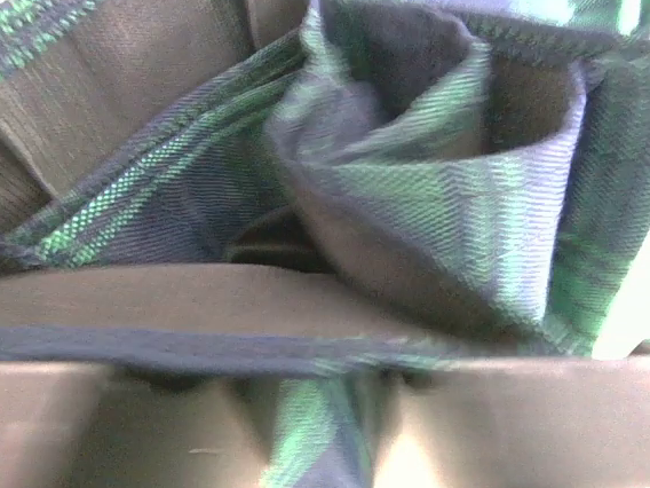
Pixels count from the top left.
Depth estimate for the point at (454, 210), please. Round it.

roughly 7 centimetres

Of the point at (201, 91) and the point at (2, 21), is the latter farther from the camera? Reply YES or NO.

NO

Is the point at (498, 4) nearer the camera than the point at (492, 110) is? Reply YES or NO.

NO

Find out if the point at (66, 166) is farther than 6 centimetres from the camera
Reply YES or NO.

YES

